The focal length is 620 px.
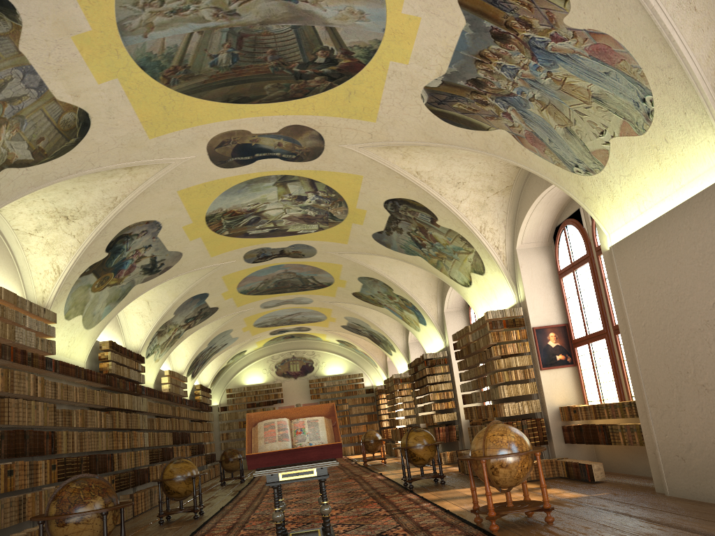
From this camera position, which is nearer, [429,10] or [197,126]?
[429,10]

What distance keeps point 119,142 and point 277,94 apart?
2941 millimetres

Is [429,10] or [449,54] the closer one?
[429,10]

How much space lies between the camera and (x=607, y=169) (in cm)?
958

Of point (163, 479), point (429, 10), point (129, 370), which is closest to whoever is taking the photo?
point (429, 10)

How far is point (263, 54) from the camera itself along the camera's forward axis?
981 centimetres

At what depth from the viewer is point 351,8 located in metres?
8.80

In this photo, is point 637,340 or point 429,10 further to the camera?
point 637,340

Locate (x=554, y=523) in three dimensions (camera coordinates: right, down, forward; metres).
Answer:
(2.67, 3.30, 8.40)

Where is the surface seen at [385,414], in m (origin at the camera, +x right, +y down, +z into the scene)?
(1.69, 8.06, 37.07)

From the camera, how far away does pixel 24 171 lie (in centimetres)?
1013

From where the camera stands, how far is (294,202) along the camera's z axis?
53.0 ft

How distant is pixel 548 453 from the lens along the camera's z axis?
1412 cm

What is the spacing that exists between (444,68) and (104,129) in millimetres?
5757

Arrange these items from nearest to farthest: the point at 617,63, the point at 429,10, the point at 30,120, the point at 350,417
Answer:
1. the point at 617,63
2. the point at 429,10
3. the point at 30,120
4. the point at 350,417

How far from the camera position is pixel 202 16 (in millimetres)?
8731

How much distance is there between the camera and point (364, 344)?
37143mm

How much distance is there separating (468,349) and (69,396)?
9739mm

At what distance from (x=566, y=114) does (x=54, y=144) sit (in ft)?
26.7

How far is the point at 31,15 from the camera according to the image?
7.63 metres

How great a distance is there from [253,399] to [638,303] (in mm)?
30773

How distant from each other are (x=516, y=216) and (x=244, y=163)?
6402 mm

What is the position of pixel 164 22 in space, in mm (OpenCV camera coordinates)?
(-2702, -3608, 8664)
